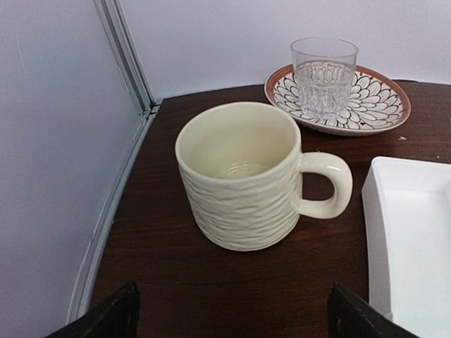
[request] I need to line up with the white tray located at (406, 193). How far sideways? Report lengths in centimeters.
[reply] right 17.3
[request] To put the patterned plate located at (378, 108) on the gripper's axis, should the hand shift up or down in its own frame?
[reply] up
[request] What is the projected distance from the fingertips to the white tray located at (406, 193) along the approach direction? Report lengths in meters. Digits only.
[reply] 0.109
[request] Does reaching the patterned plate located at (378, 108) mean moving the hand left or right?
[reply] right
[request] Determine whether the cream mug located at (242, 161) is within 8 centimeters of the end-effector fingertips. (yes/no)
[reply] no
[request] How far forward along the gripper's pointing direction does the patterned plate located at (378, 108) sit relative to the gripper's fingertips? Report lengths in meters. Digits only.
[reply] 0.241
